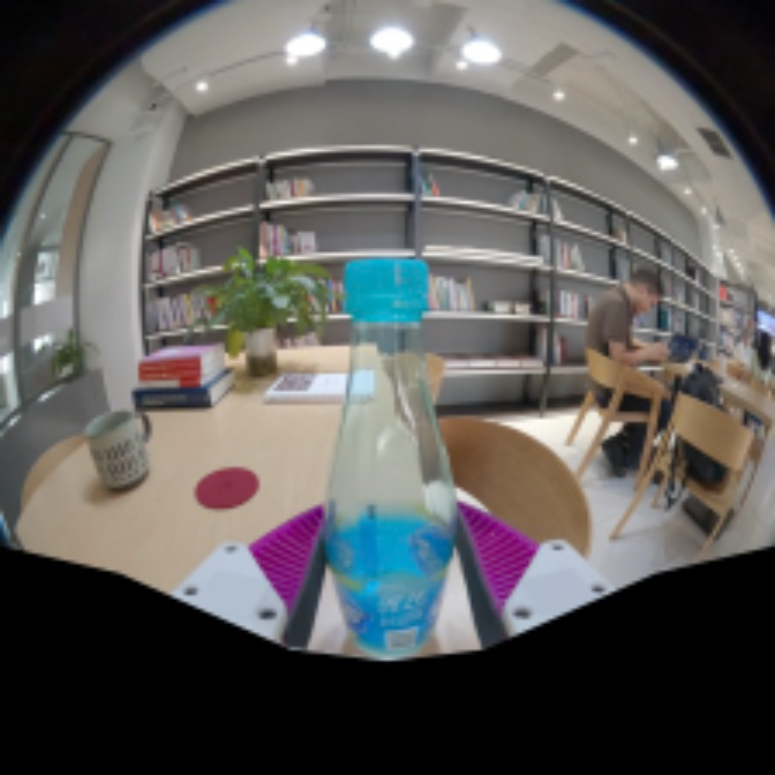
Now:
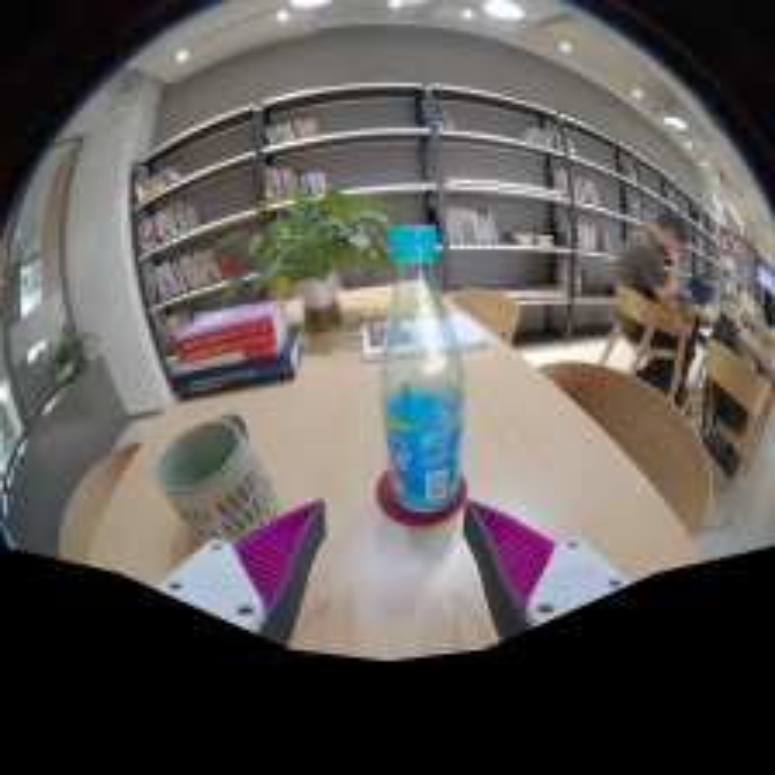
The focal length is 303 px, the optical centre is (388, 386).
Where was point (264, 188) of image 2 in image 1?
[258, 242]
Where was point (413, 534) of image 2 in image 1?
[204, 508]
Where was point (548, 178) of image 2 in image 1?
[533, 244]
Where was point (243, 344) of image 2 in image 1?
[181, 374]
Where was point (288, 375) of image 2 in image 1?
[207, 404]
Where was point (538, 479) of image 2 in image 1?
[317, 500]
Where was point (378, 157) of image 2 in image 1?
[366, 222]
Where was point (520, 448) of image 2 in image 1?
[324, 475]
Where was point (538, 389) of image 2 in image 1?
hidden
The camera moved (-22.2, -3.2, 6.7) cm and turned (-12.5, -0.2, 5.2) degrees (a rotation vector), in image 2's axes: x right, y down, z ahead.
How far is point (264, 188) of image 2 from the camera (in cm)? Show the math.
In image 1: (258, 242)
Lens distortion: too large to triangulate
Depth by eye ≈ 143.9 cm
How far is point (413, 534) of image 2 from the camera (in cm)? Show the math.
In image 1: (204, 508)
Lens distortion: too large to triangulate
Depth by eye ≈ 23.9 cm
